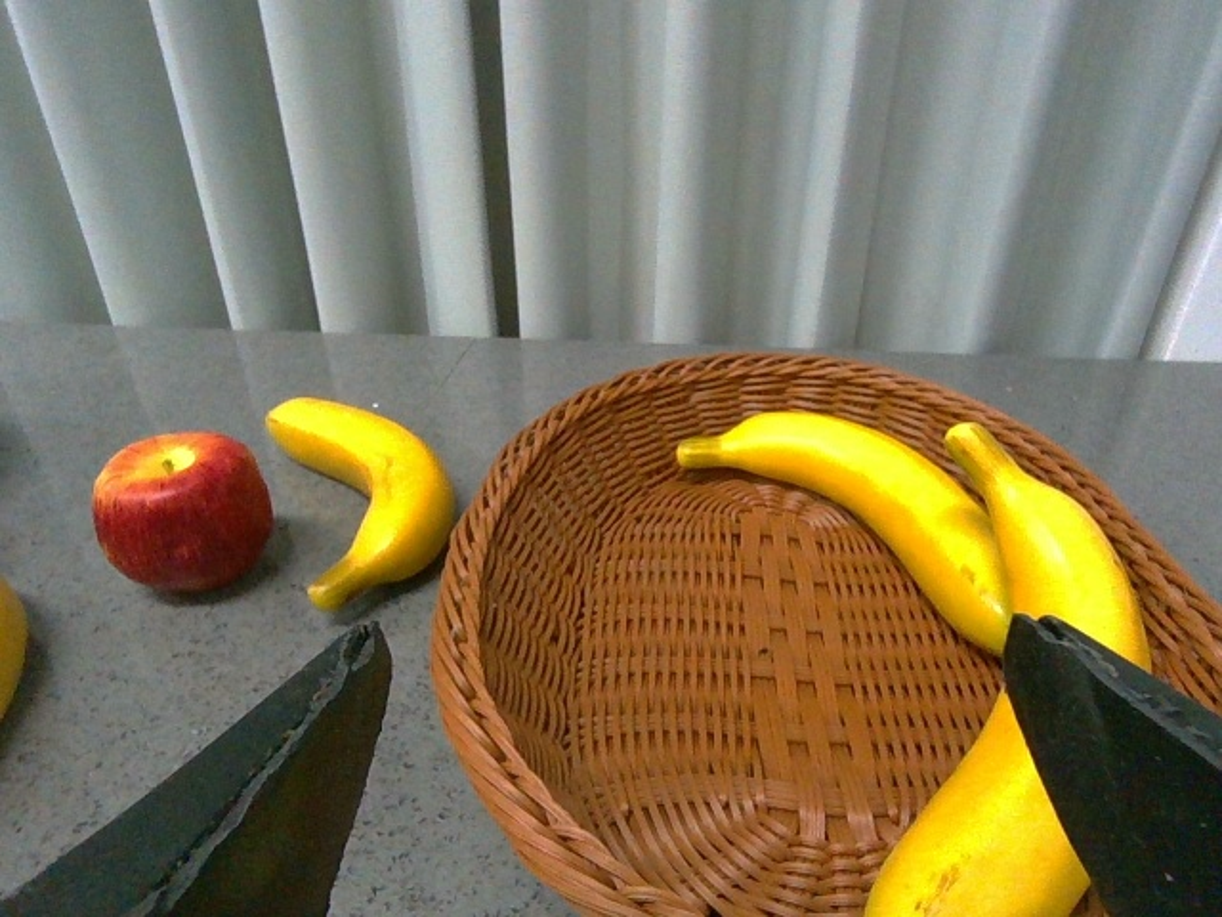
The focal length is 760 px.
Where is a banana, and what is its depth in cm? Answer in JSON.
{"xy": [350, 444], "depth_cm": 39.8}
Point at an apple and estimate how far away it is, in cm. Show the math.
Pixel: (180, 497)
Opposite edges: (182, 432), (182, 591)
Size in the image = 591 - 432 = 159 px
Actual size ≈ 7.2 cm
Depth = focal length × actual size / size in the image = 760 × 7.2 / 159 = 34.4 cm
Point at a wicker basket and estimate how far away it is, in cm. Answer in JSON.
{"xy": [707, 698], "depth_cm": 28.4}
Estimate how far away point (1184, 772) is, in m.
0.072
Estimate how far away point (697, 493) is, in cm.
40.1
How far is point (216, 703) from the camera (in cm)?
29.0
